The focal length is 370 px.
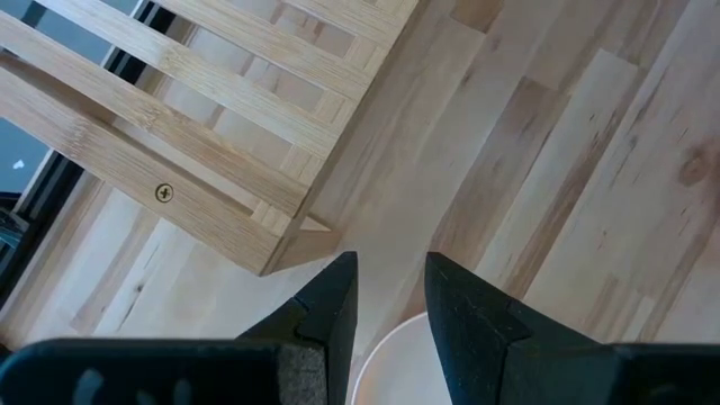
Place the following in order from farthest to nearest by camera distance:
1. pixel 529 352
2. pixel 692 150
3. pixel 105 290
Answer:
pixel 105 290, pixel 692 150, pixel 529 352

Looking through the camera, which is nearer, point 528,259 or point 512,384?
point 512,384

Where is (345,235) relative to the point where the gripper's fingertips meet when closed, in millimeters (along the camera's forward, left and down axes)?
(208, 24, 7)

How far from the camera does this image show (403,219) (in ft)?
1.028

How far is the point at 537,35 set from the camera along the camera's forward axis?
314 mm

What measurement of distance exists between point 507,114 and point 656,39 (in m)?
0.137

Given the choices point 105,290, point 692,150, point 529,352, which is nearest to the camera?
point 529,352

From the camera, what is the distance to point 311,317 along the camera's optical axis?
0.214 feet

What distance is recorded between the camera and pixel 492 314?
0.224 ft

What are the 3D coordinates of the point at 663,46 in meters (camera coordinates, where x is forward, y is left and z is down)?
(0.302, -0.252, -0.133)

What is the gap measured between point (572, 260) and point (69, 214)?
0.458 meters

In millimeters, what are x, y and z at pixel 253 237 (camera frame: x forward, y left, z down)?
(152, 45, 13)

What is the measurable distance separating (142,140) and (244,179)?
0.054 metres

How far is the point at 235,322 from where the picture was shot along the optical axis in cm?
32.1

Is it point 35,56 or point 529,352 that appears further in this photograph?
point 35,56

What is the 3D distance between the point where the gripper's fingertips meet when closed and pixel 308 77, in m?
0.093

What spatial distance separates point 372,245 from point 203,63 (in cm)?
19.9

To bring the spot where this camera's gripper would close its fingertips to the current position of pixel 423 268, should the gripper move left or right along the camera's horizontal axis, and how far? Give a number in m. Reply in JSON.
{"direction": "right", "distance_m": 0.041}

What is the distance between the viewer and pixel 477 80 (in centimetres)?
31.7

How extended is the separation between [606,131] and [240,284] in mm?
340

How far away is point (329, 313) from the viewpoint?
6.7cm

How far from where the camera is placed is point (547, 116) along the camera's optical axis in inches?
12.09

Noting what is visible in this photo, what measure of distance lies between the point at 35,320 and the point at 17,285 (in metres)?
0.039

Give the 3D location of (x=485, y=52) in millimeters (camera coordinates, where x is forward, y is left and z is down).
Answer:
(318, -108, -135)

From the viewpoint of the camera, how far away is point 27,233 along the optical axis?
0.334 metres

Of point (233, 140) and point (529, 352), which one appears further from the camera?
point (233, 140)

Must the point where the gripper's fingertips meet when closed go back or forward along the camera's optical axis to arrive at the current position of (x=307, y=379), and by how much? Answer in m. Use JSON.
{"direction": "back", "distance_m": 0.066}
